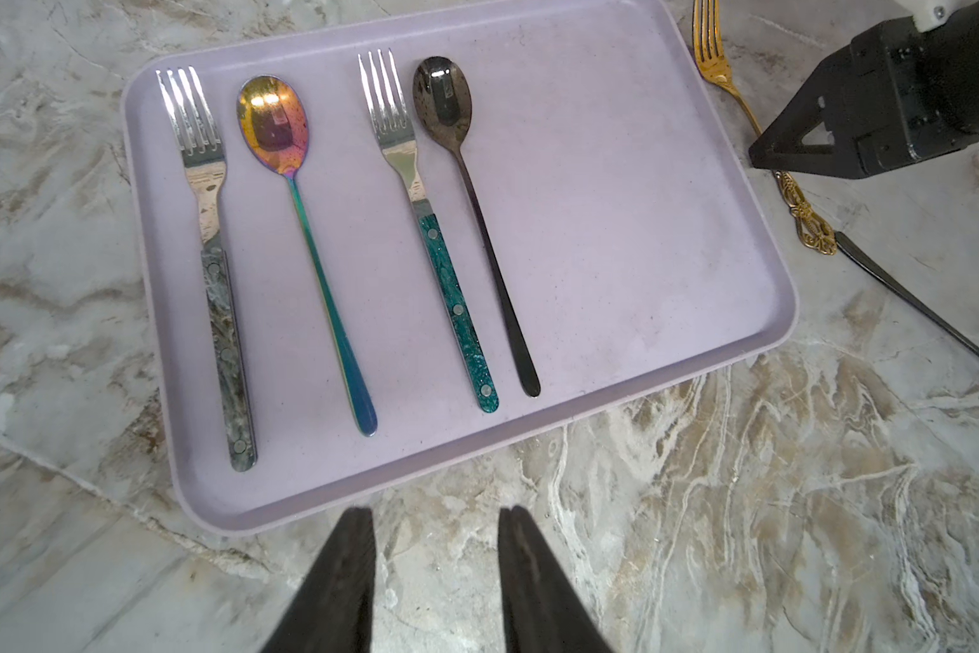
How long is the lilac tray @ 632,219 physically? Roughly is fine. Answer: Somewhere around 0.39m.
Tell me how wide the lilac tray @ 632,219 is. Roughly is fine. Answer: Approximately 0.27m.
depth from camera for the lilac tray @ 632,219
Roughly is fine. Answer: Its depth is about 0.29m.
